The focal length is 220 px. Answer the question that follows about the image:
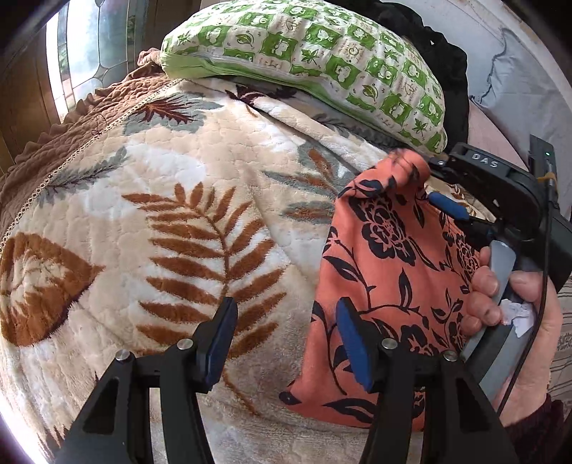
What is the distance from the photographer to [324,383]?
0.097 metres

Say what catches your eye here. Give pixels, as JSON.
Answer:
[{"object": "window", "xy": [89, 43]}, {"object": "grey pillow", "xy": [518, 71]}]

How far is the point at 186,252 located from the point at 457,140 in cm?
51.3

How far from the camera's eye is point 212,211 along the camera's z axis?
0.172 m

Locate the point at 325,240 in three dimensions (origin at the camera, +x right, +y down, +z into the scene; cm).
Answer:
(3.6, -0.4, 19.2)

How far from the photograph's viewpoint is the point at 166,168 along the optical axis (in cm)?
18.4

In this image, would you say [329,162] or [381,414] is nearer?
[381,414]

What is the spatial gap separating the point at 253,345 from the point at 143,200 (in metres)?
0.152

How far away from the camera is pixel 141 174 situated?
174mm

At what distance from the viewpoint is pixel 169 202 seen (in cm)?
16.7

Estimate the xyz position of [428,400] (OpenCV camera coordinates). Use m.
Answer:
(0.055, 0.060, 0.055)

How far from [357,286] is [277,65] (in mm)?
295

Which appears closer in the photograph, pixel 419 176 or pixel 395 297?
pixel 395 297

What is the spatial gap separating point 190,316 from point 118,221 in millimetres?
104

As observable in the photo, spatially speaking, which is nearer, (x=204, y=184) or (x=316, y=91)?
(x=204, y=184)

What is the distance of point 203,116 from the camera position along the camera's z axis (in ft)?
0.763

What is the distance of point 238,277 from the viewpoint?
153 millimetres

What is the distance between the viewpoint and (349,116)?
0.295 metres
